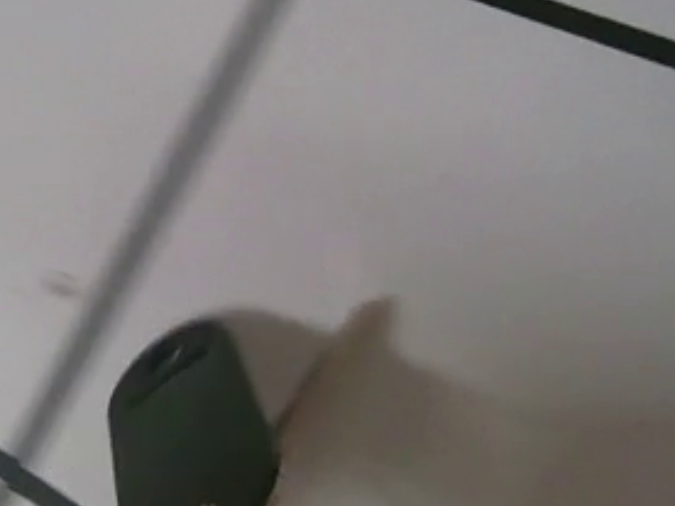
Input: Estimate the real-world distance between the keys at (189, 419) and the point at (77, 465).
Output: That's roughly 2.5cm.
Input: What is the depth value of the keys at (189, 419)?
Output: Its depth is about 13.5cm.
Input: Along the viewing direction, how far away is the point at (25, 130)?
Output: The camera is 16.2cm from the point at (25, 130).
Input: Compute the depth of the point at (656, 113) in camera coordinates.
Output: About 14.1cm.
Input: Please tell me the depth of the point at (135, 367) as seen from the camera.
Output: About 14.6cm from the camera.
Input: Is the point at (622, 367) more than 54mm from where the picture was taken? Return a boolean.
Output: true
